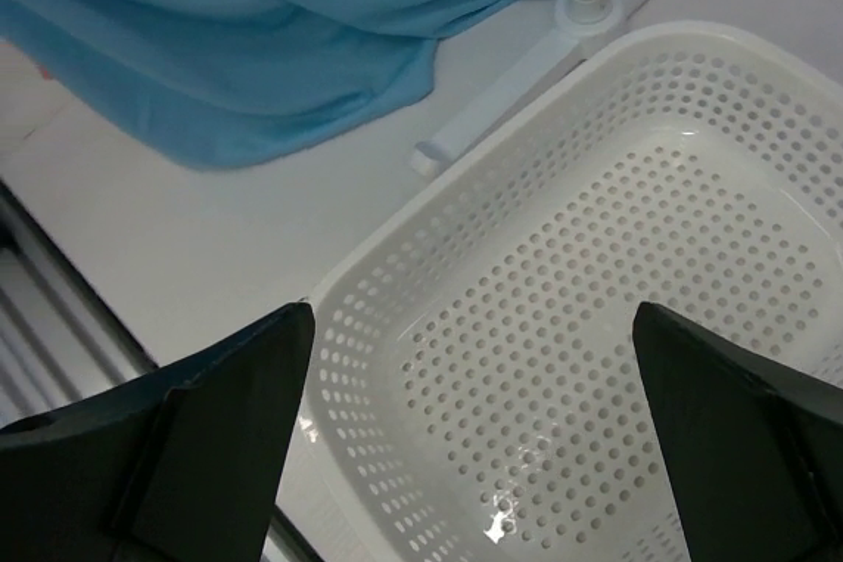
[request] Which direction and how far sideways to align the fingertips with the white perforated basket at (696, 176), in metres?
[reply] 0.159 right
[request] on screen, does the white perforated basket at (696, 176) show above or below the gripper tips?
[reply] above
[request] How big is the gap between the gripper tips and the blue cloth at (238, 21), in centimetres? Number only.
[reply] 35.1
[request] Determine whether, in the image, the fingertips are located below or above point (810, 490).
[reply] above
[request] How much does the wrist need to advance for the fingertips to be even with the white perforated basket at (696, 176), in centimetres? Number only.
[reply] 22.0
